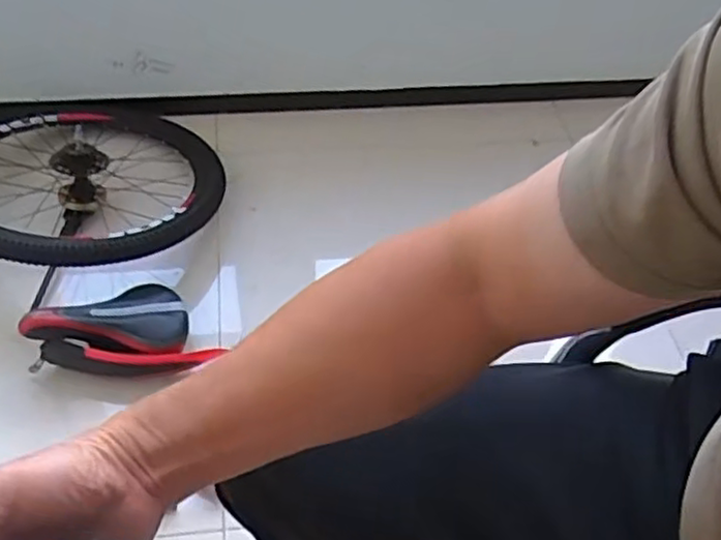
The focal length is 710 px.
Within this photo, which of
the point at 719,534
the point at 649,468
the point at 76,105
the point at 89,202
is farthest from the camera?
the point at 76,105

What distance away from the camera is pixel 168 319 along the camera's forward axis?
1138mm

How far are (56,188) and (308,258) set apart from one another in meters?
0.55

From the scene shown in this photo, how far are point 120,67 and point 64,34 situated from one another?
125 mm

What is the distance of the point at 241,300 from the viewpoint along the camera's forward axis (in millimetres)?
1528

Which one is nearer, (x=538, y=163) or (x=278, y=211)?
(x=278, y=211)

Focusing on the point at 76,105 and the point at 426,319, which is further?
the point at 76,105

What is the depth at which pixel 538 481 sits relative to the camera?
1.484ft

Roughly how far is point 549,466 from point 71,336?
2.729 ft

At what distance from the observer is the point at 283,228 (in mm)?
1501

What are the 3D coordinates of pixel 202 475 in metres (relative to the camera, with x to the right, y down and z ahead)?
(-0.093, 0.120, 0.410)

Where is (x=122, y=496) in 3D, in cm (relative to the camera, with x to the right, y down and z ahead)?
(-13.2, 12.5, 38.7)

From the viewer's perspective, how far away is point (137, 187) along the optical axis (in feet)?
4.18

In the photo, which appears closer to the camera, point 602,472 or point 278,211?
point 602,472

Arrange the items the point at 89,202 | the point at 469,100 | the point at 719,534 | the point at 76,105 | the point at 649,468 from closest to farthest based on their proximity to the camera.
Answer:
the point at 719,534, the point at 649,468, the point at 89,202, the point at 76,105, the point at 469,100

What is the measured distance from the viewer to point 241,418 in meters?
0.40

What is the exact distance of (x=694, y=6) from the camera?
1.56m

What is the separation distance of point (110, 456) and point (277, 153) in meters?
1.12

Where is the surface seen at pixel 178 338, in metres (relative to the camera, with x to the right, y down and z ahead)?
(-0.294, 0.111, 1.129)

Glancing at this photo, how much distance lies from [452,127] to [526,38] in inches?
10.46

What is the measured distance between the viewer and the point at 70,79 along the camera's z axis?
1.42 metres

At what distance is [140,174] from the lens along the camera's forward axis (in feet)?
4.27

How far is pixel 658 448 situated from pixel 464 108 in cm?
126.1
